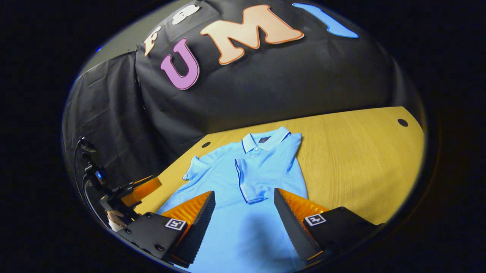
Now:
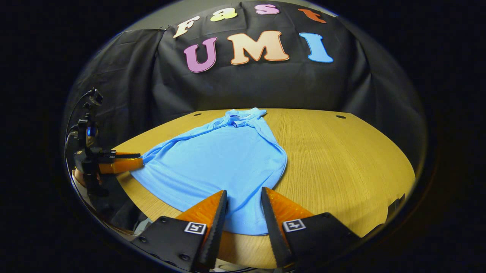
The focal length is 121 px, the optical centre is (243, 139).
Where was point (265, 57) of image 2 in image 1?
[267, 39]
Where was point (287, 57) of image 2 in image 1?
[299, 33]
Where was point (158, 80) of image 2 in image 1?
[153, 108]
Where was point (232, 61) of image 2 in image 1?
[221, 60]
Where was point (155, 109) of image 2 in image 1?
[163, 141]
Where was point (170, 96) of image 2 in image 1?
[171, 123]
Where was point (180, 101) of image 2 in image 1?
[186, 126]
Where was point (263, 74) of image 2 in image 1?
[274, 67]
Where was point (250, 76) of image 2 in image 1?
[256, 75]
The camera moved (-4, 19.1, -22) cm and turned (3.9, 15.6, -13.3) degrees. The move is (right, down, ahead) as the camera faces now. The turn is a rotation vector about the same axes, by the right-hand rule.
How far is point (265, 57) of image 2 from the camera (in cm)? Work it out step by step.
Match in image 1: (267, 39)
Lens distortion: too large to triangulate
Estimated depth ≈ 55.2 cm
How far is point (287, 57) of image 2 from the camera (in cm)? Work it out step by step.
Match in image 1: (299, 33)
Lens distortion: too large to triangulate
Estimated depth ≈ 51.6 cm
